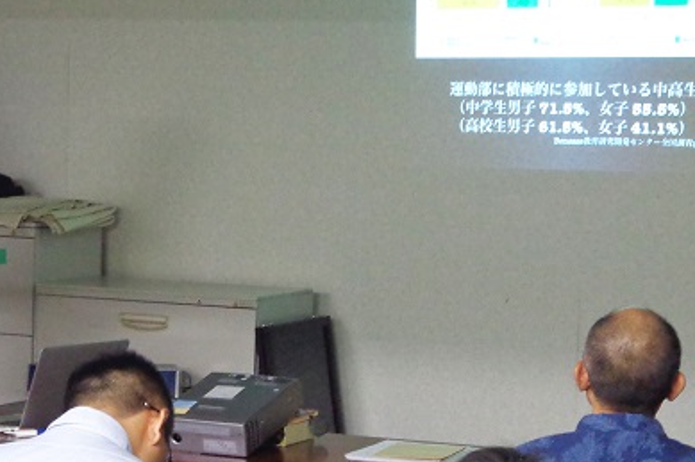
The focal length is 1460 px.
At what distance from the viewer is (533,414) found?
524 centimetres

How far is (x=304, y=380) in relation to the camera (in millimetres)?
5238

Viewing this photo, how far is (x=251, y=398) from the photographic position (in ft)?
11.5

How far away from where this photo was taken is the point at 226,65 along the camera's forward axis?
5587mm

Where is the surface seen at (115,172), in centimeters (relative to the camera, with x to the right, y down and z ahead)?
(-91, -23, 575)

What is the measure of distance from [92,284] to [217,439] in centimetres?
211

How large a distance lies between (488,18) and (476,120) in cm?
36

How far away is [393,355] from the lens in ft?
17.7

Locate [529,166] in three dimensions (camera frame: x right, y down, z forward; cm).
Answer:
(64, -23, 521)

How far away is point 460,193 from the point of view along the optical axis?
17.4 ft

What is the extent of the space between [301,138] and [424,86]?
0.51 m

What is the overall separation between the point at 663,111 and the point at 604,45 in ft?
0.99

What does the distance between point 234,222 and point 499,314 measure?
1.08 m

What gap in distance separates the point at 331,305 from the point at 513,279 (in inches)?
27.6

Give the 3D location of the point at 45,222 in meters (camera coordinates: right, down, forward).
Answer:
(-1.11, -0.03, 5.37)

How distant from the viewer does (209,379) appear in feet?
12.2

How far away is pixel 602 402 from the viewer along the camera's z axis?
9.29 ft

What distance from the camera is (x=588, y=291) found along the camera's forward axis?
5.14 m
